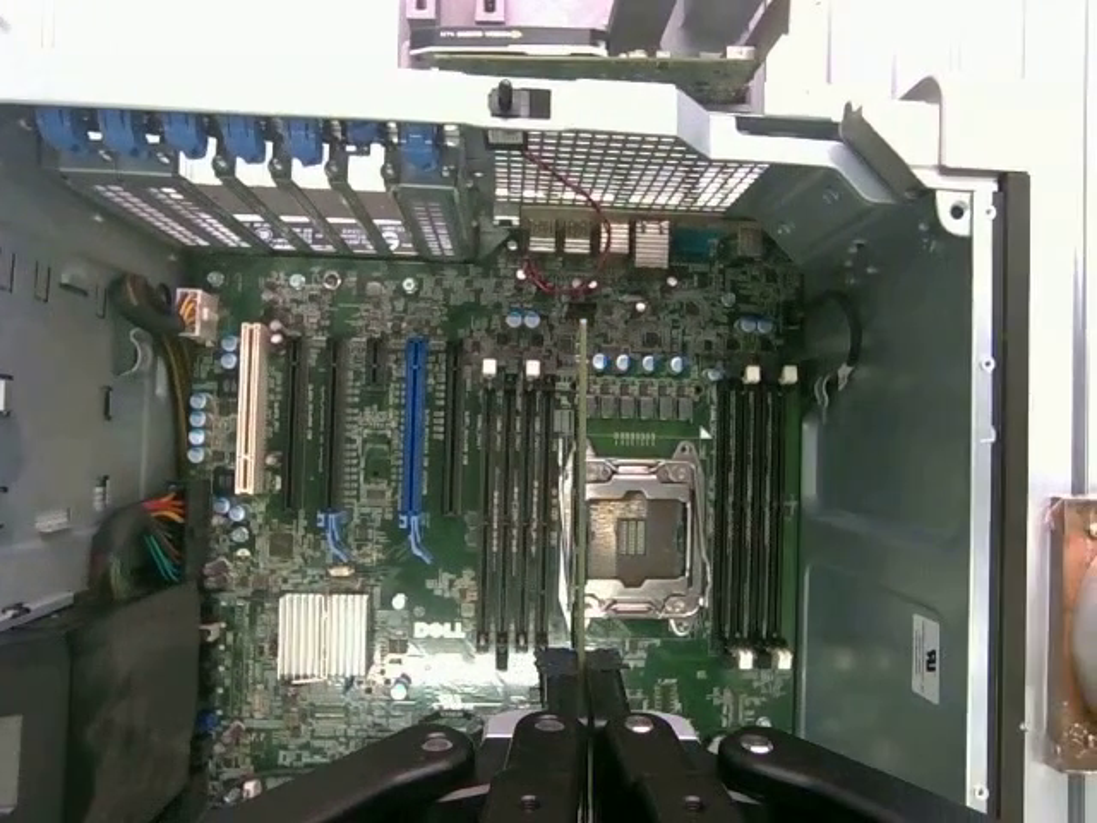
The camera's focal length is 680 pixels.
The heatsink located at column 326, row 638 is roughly 2 inches across.
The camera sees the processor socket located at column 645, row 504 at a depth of 14 inches.
